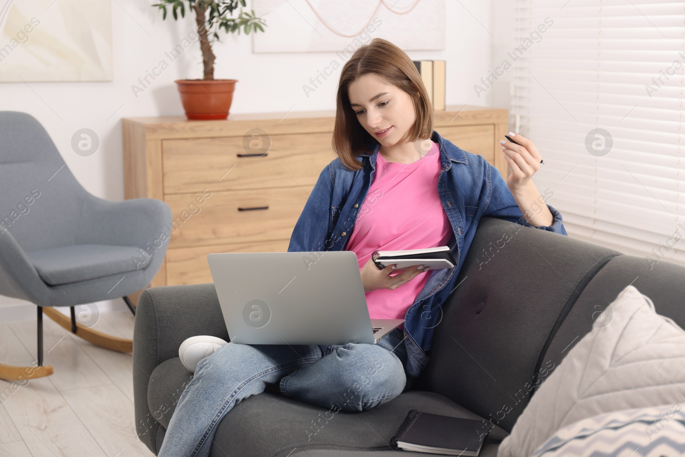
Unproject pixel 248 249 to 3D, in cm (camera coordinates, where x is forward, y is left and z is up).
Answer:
(335, 46, -10)

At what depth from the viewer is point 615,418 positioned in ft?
3.58

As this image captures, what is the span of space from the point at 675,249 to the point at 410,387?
67.0 inches

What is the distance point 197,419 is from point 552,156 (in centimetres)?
267

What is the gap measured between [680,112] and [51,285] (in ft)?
8.49

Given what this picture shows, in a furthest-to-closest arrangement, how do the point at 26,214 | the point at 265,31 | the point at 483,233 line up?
the point at 265,31 → the point at 26,214 → the point at 483,233

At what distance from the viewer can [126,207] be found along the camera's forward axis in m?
3.04

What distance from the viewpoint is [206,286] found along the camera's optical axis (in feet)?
6.29

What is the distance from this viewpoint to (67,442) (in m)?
2.23

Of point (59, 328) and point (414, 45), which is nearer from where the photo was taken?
point (59, 328)

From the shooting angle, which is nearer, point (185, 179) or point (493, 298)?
point (493, 298)

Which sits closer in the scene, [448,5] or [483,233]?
[483,233]

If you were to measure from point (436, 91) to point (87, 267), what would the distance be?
1.97 meters

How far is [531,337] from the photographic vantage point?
1460 millimetres

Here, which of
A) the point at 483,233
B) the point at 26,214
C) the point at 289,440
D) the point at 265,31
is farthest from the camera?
the point at 265,31

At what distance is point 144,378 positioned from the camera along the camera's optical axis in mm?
1843

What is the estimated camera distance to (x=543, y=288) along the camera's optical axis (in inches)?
58.9

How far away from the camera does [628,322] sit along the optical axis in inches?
47.0

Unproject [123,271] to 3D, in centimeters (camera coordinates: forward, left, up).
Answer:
(279, 88, -17)

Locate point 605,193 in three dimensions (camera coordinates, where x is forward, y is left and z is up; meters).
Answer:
(3.23, -1.23, 0.16)

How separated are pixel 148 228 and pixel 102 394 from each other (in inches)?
28.6

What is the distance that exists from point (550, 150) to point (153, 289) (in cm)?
246

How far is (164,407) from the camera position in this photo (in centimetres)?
170
